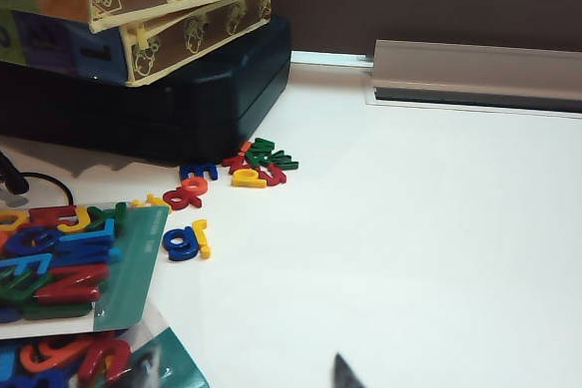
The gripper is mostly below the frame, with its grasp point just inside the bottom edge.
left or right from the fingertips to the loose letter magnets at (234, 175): left
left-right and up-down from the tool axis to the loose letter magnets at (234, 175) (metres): 0.043 to the left; 0.111 down
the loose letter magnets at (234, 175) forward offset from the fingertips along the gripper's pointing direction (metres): 0.308
